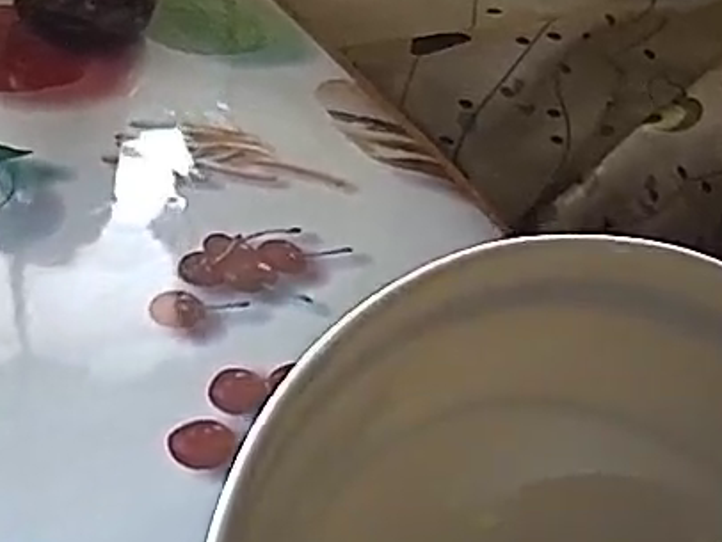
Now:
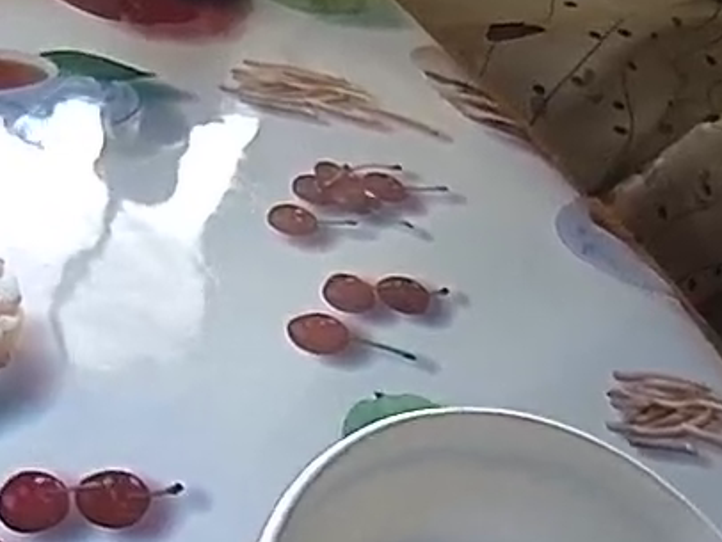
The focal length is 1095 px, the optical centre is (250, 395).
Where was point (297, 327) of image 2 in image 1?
[180, 439]
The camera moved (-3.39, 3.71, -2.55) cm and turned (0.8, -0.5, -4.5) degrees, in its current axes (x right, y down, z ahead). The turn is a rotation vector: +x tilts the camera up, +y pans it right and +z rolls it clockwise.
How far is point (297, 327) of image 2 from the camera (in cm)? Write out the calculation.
Same point in image 1: (180, 439)
Lens distortion: small
Corrected for the turn = (180, 439) rotated by (-0.8, 0.5, 4.5) degrees = (186, 449)
Parallax in y = 449 - 327 = 122 px
Pixels from centre = 449 - 395 = 54 px
Depth = (focal length · move down - pixels from centre · move ahead) / parallax = (1095 · 3.71 - 54 · (-2.55)) / 122 = (4062.45 - (-137.7)) / 122 = 4200.15 / 122 = 34.4 cm
